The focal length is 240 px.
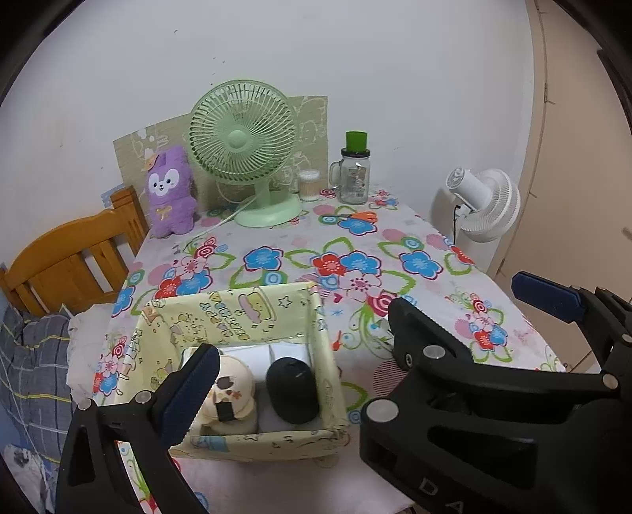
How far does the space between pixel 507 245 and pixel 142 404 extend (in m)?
1.524

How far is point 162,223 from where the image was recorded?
49.6cm

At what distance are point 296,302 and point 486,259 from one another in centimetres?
141.5

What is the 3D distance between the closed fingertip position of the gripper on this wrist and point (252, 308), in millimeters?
135

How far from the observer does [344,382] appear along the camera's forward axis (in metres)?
0.259

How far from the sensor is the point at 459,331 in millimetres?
300

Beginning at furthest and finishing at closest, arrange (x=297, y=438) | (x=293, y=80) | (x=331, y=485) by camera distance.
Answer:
(x=293, y=80)
(x=331, y=485)
(x=297, y=438)

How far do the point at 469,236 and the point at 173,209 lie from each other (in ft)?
3.027

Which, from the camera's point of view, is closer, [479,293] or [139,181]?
[479,293]

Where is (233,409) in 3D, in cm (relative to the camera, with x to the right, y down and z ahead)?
(-8.0, 12.4, 19.4)

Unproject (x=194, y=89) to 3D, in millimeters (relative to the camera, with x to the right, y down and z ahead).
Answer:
(-304, -459, 406)

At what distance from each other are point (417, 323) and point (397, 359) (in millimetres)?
209

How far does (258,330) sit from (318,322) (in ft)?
0.298

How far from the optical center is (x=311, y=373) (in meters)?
0.234

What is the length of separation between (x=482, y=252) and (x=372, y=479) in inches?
54.13

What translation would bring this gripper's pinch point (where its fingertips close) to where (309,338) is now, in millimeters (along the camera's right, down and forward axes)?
(-10, 36, 141)

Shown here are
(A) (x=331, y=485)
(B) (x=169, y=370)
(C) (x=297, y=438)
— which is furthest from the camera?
(B) (x=169, y=370)

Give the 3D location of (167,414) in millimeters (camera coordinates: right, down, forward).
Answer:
(-53, 48, 63)

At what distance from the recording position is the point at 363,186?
570 mm

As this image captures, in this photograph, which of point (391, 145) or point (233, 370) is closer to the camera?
point (233, 370)

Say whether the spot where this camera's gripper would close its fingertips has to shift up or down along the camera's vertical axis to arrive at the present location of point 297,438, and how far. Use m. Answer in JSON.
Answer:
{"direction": "down", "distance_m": 0.068}

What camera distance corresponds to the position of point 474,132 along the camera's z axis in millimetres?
681

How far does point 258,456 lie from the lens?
14.6 centimetres

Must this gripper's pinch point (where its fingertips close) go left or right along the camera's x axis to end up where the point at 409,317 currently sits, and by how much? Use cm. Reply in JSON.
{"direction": "right", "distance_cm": 3.7}

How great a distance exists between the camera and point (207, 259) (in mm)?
444

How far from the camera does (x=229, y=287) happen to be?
380 mm

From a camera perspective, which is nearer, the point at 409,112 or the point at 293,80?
the point at 293,80
